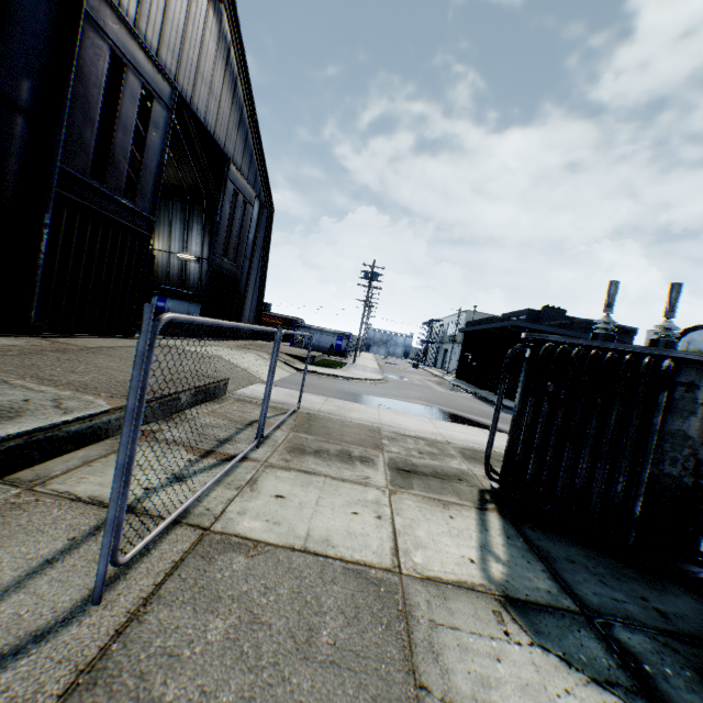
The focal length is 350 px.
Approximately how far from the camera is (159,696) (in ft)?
6.71

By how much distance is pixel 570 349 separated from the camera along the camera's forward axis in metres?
5.63

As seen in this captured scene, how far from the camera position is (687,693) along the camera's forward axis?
2.81 m

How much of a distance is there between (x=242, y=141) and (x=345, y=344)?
23.7 m

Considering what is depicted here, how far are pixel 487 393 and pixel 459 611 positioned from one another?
91.2ft

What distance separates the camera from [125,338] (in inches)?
557

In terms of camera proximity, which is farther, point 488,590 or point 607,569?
point 607,569

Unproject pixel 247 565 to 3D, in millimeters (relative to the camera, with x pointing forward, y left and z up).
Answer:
(3283, 970, -1996)

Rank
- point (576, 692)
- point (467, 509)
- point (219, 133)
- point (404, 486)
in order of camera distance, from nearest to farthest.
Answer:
point (576, 692) → point (467, 509) → point (404, 486) → point (219, 133)

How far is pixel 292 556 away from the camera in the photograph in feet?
11.6

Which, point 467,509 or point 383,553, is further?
point 467,509

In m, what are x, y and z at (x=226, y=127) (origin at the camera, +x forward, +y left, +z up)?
(19.44, 6.89, 12.36)

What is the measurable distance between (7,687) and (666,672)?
4769 mm

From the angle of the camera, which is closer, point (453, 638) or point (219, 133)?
point (453, 638)

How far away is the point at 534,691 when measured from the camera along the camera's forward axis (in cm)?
256

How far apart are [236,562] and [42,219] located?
12.0m

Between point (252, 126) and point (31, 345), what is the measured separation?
1969 cm

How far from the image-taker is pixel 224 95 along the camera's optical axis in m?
18.5

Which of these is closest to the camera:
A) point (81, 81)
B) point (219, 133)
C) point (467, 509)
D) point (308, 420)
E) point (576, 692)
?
point (576, 692)

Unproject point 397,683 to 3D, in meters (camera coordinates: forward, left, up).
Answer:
(2.41, -0.31, -2.28)

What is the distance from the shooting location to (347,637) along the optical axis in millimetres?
2703

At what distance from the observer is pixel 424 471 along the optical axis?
6.85m

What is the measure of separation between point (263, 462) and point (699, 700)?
17.1 ft
